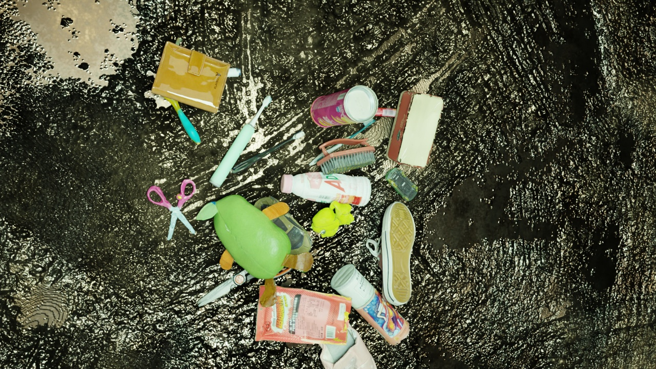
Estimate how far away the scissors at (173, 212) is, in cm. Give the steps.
Opposite edges: (191, 180), (191, 233)
Physical size across the view ≈ 11.0 cm
Apparent size = 233 - 180 = 53 px
Focal length ≈ 470 px
Depth = focal length · physical size / apparent size = 470 · 11.0 / 53 = 97.5 cm
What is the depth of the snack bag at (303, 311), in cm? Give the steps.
Opposite edges: (257, 312), (348, 318)
Physical size across the view ≈ 20.2 cm
Apparent size = √((348 - 257)² + (318 - 312)²) = 91 px
Depth = focal length · physical size / apparent size = 470 · 20.2 / 91 = 104.3 cm
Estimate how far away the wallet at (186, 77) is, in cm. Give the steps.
Opposite edges: (159, 66), (224, 87)
Physical size across the view ≈ 13.7 cm
Apparent size = √((224 - 159)² + (87 - 66)²) = 68 px
Depth = focal length · physical size / apparent size = 470 · 13.7 / 68 = 94.7 cm
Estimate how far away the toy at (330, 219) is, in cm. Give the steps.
Opposite edges: (313, 231), (351, 205)
Physical size across the view ≈ 10.2 cm
Apparent size = √((351 - 313)² + (231 - 205)²) = 46 px
Depth = focal length · physical size / apparent size = 470 · 10.2 / 46 = 104.2 cm
